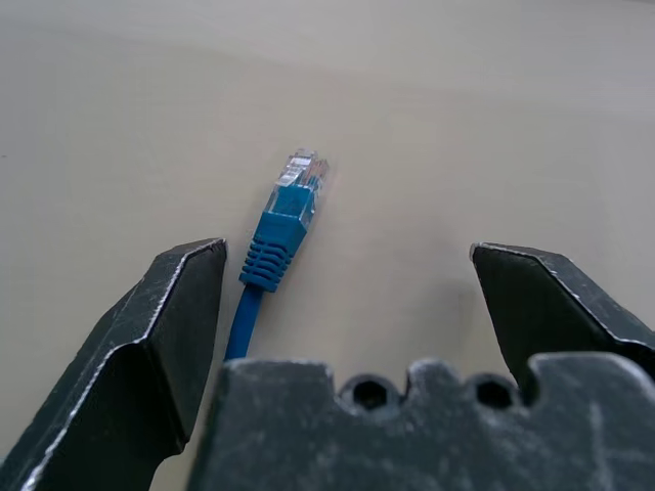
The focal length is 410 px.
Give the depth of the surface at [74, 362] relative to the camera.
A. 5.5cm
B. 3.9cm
A
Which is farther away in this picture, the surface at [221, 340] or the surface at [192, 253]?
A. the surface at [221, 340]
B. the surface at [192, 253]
A
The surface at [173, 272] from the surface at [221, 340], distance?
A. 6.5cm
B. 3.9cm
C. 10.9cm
B
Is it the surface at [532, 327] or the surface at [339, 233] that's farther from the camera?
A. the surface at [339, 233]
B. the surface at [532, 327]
A
